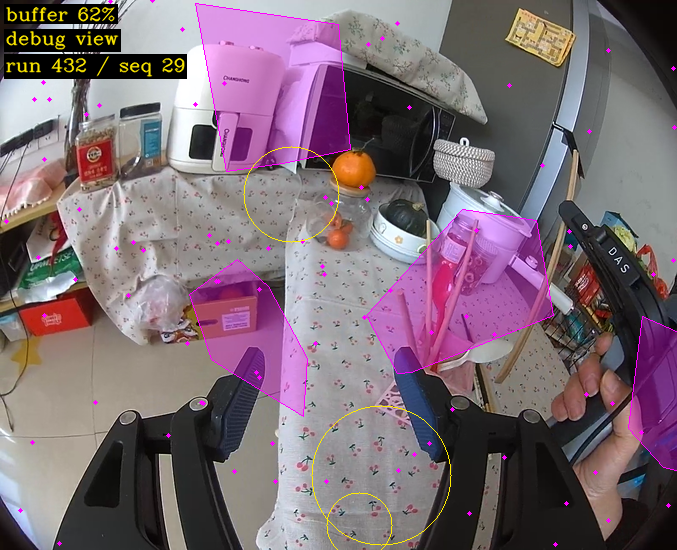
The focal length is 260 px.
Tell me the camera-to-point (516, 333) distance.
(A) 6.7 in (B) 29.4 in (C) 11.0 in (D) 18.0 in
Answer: (D)
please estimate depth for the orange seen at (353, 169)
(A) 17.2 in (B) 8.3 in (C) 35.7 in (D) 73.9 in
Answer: (A)
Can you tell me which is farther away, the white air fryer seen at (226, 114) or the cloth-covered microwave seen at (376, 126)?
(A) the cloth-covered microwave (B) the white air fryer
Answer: (A)
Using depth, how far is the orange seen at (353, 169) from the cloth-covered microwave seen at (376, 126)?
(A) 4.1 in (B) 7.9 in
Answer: (B)
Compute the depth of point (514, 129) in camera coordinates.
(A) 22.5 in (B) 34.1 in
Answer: (A)
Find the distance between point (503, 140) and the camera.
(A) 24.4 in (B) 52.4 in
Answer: (A)
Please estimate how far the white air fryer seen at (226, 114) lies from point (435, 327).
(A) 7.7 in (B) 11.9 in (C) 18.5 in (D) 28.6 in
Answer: (C)
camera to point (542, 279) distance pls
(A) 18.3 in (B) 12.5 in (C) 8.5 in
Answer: (A)
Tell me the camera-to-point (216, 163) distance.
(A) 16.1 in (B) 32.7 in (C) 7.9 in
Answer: (A)
